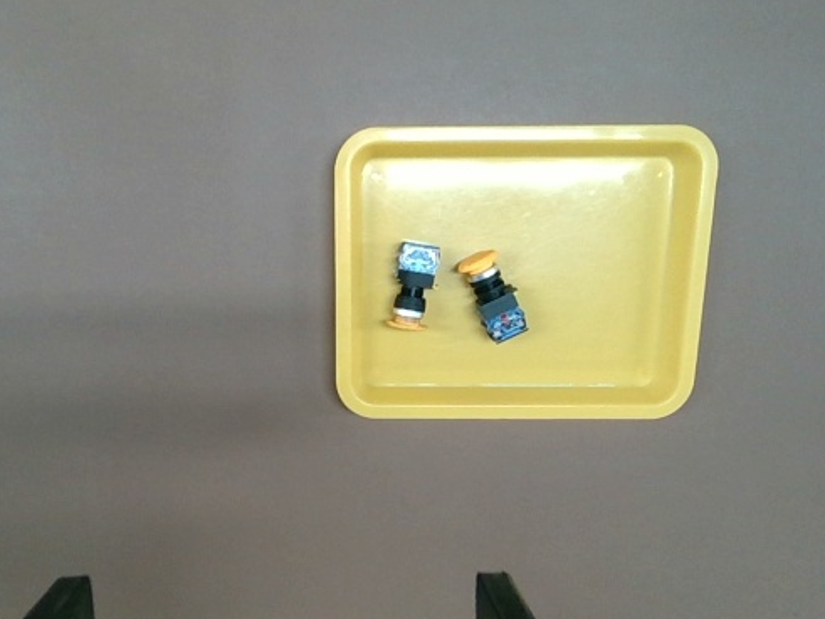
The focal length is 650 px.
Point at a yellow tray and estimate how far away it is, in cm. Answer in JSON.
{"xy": [595, 216], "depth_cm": 60.1}
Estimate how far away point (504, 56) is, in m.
0.57
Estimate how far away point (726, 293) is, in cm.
60.9
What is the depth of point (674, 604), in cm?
67.8
